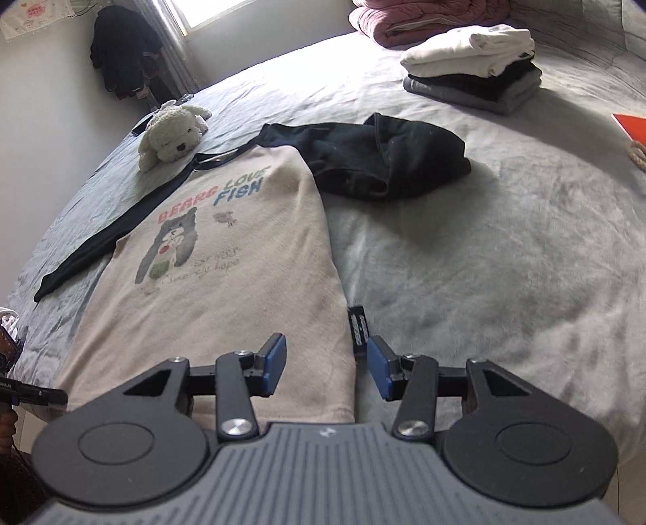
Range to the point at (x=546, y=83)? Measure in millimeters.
337

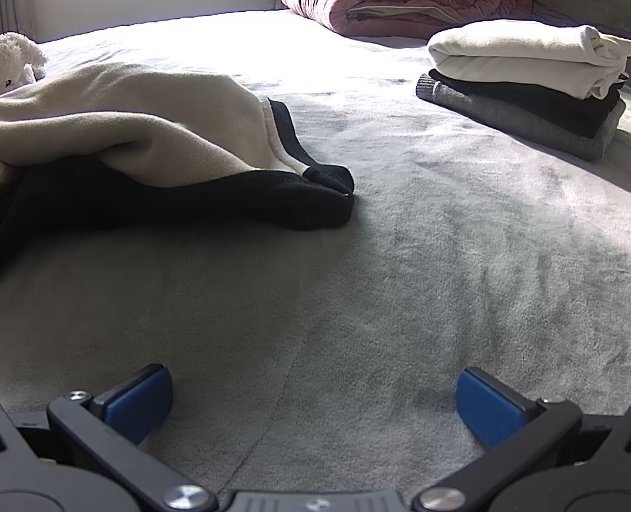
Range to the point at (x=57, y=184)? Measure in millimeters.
199

